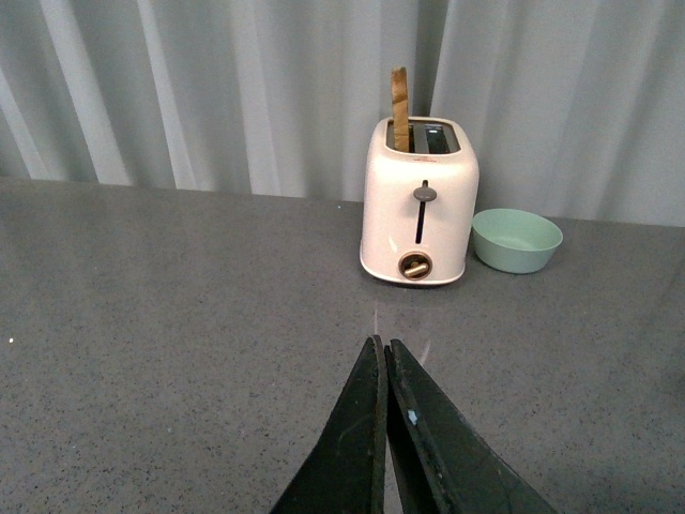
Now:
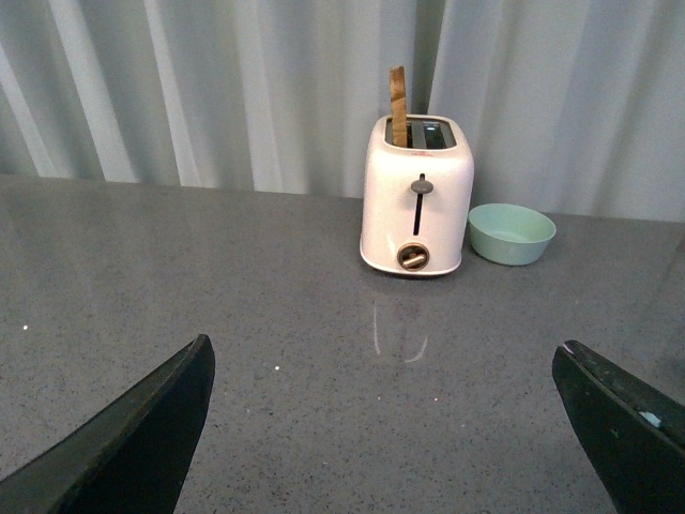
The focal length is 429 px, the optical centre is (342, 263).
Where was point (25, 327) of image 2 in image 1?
[10, 340]
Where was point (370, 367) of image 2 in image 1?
hidden
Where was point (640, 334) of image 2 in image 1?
[652, 347]
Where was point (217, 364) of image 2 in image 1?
[211, 380]
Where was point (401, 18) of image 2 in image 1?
[403, 17]
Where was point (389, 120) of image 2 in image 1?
[390, 123]
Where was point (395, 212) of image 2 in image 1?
[397, 220]
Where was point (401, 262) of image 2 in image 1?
[403, 271]
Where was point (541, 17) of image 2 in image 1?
[547, 16]
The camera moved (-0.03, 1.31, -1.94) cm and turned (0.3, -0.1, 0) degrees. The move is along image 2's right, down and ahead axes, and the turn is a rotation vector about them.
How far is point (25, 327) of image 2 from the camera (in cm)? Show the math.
In image 1: (10, 340)
Lens distortion: small
With the camera's turn undone = (10, 340) rotated by (-0.3, 0.1, 0) degrees = (11, 342)
Parallax in y = 342 - 327 = 15 px
Pixels from centre = 342 - 263 = 79 px
Depth = (focal length * move down - pixels from centre * move ahead) / parallax = (429 * 1.31 - 79 * (-1.94)) / 15 = (561.99 - (-153.26)) / 15 = 715.25 / 15 = 47.7 cm
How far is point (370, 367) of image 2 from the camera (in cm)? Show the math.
In image 1: hidden, so can't triangulate
Depth by eye ≈ 42.6 cm
